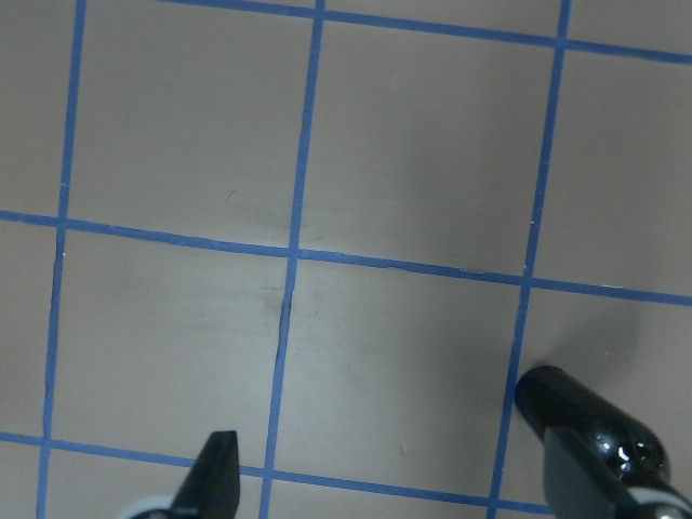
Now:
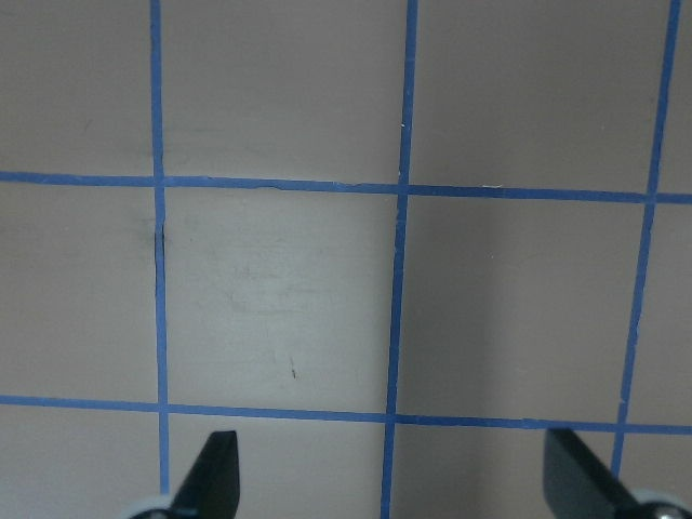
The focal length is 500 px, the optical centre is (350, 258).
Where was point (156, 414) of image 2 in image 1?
[260, 479]
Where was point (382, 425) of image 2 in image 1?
[484, 508]
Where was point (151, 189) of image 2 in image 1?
[285, 260]
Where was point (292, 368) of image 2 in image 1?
[400, 444]
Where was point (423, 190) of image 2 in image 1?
[545, 284]
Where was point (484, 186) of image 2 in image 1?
[605, 285]
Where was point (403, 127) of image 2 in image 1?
[533, 223]
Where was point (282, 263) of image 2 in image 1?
[402, 341]
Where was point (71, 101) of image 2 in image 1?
[219, 171]
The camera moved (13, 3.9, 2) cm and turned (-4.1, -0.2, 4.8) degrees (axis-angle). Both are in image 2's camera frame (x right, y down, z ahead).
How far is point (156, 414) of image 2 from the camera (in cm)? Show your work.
Same point in image 1: (260, 479)
Lens distortion: small
Without the rotation = (260, 479) rotated by (4.1, 0.2, -4.8) degrees = (281, 444)
Disparity in x = 281 - 156 = 125 px
Pixels from centre = 281 - 350 = -69 px
Depth = (focal length · move right - pixels from centre · move ahead) / disparity = (500 · 13 - (-69) · 2) / 125 = (6500 - (-138)) / 125 = 6638 / 125 = 53.1 cm
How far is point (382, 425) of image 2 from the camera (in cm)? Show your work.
Same point in image 1: (484, 508)
Lens distortion: small
Without the rotation = (484, 508) rotated by (4.1, 0.2, -4.8) degrees = (500, 453)
Disparity in x = 500 - 382 = 118 px
Pixels from centre = 500 - 350 = 150 px
Depth = (focal length · move right - pixels from centre · move ahead) / disparity = (500 · 13 - 150 · 2) / 118 = (6500 - 300) / 118 = 6200 / 118 = 52.5 cm
